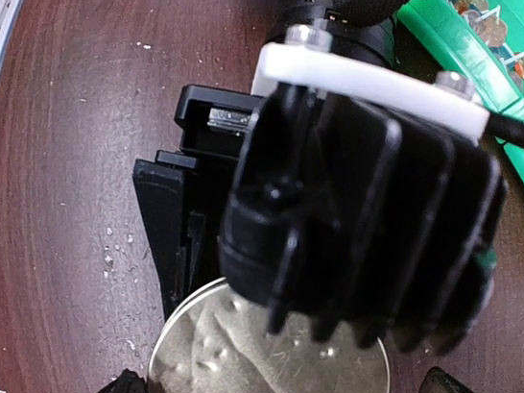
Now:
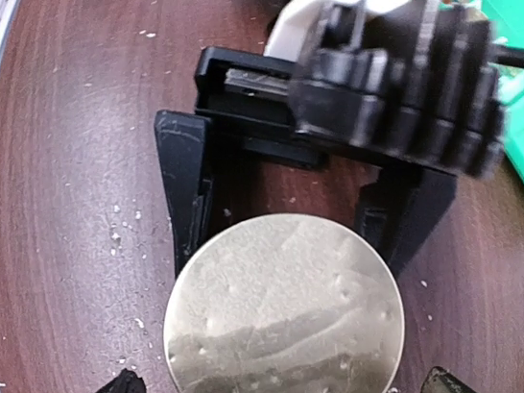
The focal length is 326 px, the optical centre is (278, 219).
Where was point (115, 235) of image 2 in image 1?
[108, 258]
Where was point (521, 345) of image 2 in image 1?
[522, 377]
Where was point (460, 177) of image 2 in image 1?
hidden
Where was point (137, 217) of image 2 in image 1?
[129, 241]
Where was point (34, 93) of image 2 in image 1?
[30, 108]
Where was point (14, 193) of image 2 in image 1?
[12, 210]
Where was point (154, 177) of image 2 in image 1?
hidden
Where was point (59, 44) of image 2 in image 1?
[56, 56]
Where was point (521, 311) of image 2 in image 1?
out of view
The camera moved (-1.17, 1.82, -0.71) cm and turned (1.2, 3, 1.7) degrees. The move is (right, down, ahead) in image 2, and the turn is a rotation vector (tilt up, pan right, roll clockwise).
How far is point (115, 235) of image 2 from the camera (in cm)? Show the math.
Same point in image 1: (108, 258)
Lens distortion: too large to triangulate
Estimated depth ≈ 16.0 cm
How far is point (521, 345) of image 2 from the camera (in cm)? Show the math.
Same point in image 1: (522, 377)
Lens distortion: too large to triangulate
Estimated depth ≈ 18.3 cm
